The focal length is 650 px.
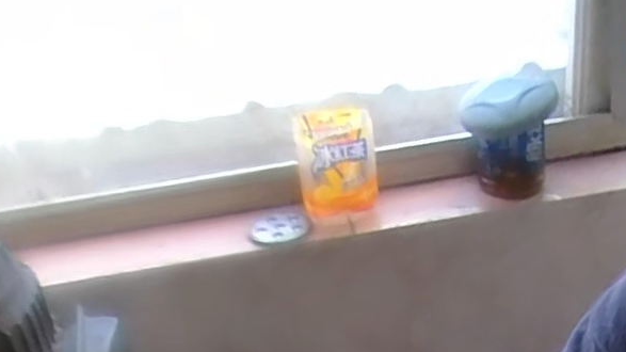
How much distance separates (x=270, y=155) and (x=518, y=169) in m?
0.368

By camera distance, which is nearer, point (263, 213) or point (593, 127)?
point (263, 213)

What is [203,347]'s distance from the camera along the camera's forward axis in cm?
90.3

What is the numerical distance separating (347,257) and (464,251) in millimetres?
148

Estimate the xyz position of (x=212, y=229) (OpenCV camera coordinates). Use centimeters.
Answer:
(-13.6, 7.3, 88.7)

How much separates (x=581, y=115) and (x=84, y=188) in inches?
29.17

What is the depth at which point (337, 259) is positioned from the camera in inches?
31.80

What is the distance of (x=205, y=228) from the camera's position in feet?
2.903

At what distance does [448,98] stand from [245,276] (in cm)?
38.2

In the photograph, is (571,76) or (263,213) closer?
(263,213)

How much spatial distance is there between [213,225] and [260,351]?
0.594ft

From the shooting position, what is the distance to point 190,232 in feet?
2.914

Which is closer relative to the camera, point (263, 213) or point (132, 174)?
point (263, 213)

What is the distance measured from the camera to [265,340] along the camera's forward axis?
92.5cm

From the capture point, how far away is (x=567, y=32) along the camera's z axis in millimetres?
1278

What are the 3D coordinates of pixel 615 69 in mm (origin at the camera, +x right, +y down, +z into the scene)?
(417, -146, 894)

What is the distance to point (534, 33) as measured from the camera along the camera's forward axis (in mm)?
1244

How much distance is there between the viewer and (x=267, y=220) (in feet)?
2.759

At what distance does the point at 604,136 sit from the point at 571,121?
0.055 metres

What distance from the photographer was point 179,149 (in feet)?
3.054

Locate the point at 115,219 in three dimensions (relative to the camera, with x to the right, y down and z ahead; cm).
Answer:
(-25.3, 5.5, 84.1)
